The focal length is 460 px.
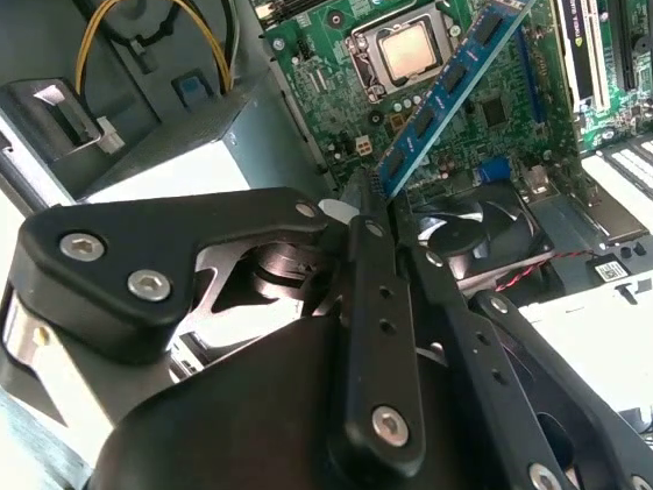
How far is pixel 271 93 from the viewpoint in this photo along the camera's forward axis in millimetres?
320

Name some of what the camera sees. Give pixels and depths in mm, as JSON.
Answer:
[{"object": "round black fan", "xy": [482, 228], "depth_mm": 280}, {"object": "square processor", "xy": [411, 50], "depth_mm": 311}]

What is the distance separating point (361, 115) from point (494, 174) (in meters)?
0.114

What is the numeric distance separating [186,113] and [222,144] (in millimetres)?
143

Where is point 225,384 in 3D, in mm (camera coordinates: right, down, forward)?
(-15, 21, 70)

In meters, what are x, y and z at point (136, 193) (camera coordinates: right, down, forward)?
(-0.093, -0.025, 0.227)

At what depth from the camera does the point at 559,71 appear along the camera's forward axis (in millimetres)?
255

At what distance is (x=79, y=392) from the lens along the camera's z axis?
0.072 metres

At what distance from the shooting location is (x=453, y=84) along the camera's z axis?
0.484ft

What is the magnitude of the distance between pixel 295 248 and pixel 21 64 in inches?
8.70

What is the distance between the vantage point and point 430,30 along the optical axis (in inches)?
11.98

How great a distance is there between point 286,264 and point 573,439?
0.072 m

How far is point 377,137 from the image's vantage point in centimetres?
35.2

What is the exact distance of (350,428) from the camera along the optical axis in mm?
63

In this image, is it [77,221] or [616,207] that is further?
[616,207]

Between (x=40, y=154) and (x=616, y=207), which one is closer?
(x=40, y=154)

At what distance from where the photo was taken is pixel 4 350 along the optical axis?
0.085 metres

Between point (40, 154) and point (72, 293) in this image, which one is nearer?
point (72, 293)
